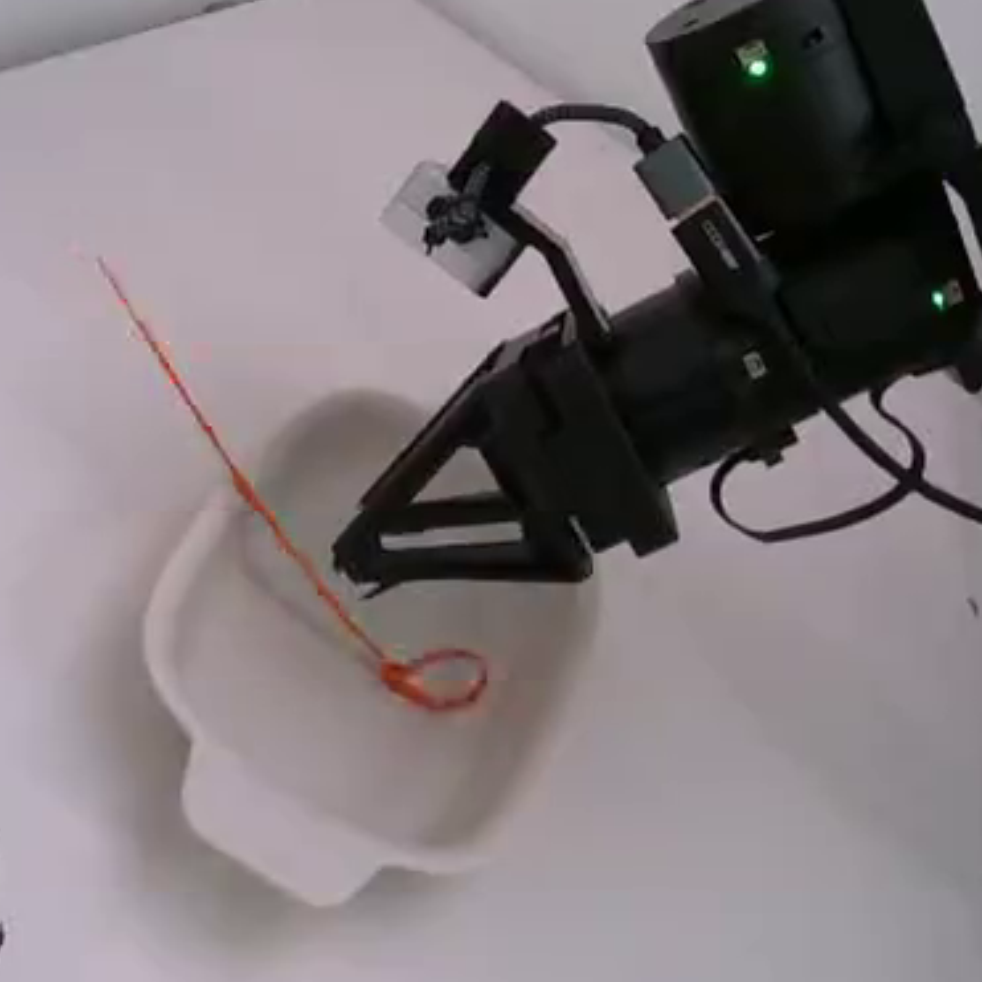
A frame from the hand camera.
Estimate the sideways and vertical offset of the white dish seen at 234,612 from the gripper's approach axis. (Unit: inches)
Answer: It's 3.7 inches to the left and 5.9 inches down in the gripper's frame.
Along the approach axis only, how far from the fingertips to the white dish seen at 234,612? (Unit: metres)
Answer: Around 0.240 metres to go.
